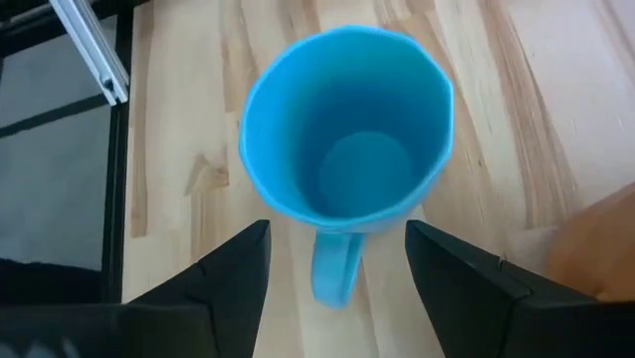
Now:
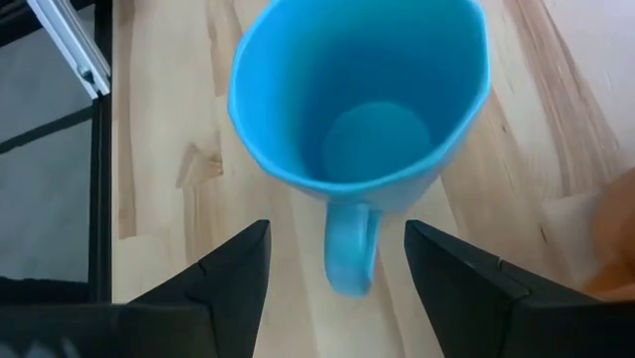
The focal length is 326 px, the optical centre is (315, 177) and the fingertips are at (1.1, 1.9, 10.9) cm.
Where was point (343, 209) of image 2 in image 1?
[330, 238]
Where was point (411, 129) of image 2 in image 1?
[397, 159]
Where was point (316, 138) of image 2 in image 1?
[314, 163]
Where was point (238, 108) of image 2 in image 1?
[247, 146]
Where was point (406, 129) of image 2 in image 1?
[393, 159]
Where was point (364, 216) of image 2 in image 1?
[346, 245]
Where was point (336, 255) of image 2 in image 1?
[321, 272]
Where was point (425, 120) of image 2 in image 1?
[408, 150]
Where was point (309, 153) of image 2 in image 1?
[305, 181]
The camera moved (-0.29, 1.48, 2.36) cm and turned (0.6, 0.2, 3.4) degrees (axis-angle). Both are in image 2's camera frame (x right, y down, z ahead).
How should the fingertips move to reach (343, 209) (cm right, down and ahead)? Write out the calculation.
Same point in image 1: (330, 238)
Lens distortion: small
With the camera's turn undone = (330, 238) rotated by (-0.6, -0.2, -3.4) degrees = (333, 241)
Shift in y = 241 - 209 = 32 px
Pixels from centre = 241 - 177 = 64 px
Depth = (focal length * move down - pixels from centre * move ahead) / shift = (326 * 1.48 - 64 * 2.36) / 32 = (482.48 - 151.04) / 32 = 331.44 / 32 = 10.4 cm
Right of the camera = (x - centre x) * depth / focal length = (343 - 315) * 10.4 / 326 = 0.9 cm
Down from the camera = (y - centre y) * depth / focal length = (209 - 177) * 10.4 / 326 = 1.0 cm
Offset = (right, down, depth) - fingertips = (0.9, 1.0, 10.4) - (1.1, 1.9, 10.9) = (-0.2, -0.9, -0.5) cm
If I closed now, would that point be between the fingertips? maybe
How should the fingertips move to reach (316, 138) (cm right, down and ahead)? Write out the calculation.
Same point in image 1: (314, 163)
Lens distortion: small
With the camera's turn undone = (314, 163) rotated by (-0.6, -0.2, -3.4) degrees = (312, 167)
Shift in y = 167 - 138 = 29 px
Pixels from centre = 167 - 177 = -10 px
Depth = (focal length * move down - pixels from centre * move ahead) / shift = (326 * 1.48 - (-10) * 2.36) / 29 = (482.48 - (-23.6)) / 29 = 506.08 / 29 = 17.5 cm
Right of the camera = (x - centre x) * depth / focal length = (316 - 315) * 17.5 / 326 = 0.1 cm
Down from the camera = (y - centre y) * depth / focal length = (138 - 177) * 17.5 / 326 = -2.1 cm
Offset = (right, down, depth) - fingertips = (0.1, -2.1, 17.5) - (1.1, 1.9, 10.9) = (-1.0, -4.0, 6.6) cm
If I closed now, would that point be between the fingertips? no
